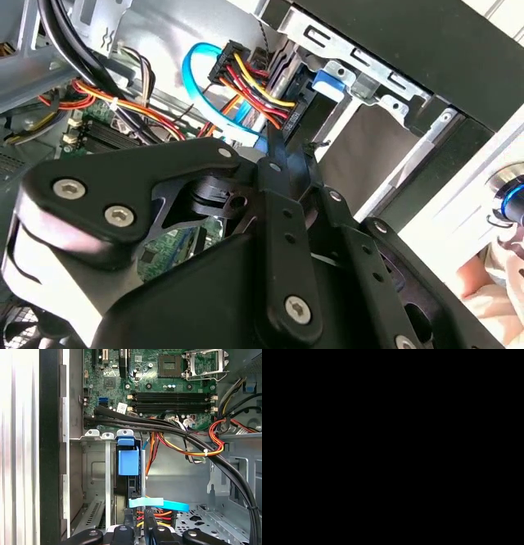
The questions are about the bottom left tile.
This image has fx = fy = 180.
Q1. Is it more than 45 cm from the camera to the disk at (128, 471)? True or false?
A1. False

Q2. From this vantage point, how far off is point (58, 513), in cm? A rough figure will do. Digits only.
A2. 17

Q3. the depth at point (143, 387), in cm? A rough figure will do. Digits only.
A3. 33

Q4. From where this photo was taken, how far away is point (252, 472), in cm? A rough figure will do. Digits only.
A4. 24

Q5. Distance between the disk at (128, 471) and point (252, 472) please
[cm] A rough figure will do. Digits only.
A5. 17

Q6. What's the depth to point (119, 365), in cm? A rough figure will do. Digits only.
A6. 26

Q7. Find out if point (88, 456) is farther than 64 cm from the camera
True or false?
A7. False

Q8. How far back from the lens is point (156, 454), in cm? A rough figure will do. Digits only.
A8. 34

